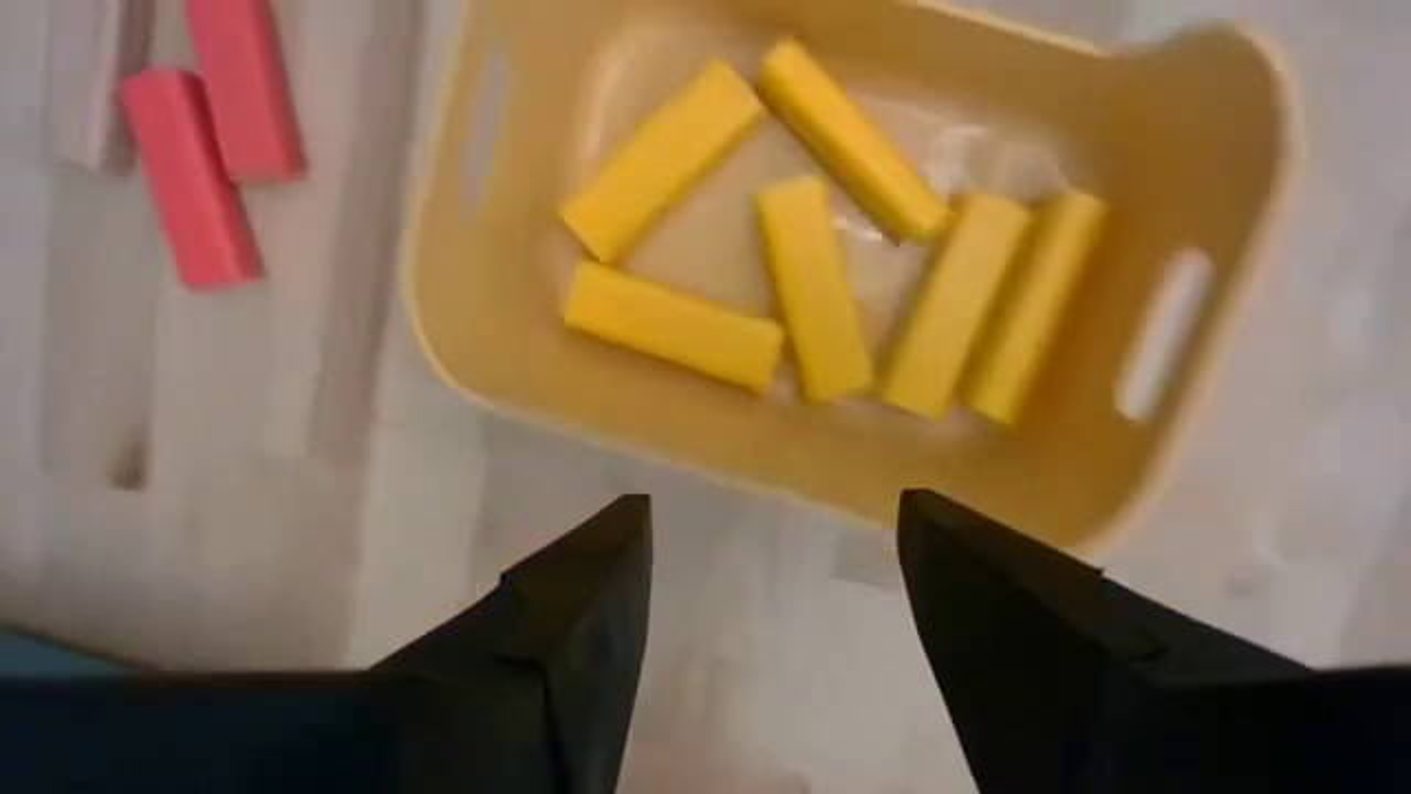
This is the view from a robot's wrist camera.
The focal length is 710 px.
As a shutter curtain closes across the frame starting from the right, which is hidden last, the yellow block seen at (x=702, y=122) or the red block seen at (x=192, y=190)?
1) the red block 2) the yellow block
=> 1
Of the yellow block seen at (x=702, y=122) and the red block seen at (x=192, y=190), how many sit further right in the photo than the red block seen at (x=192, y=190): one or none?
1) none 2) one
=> 2
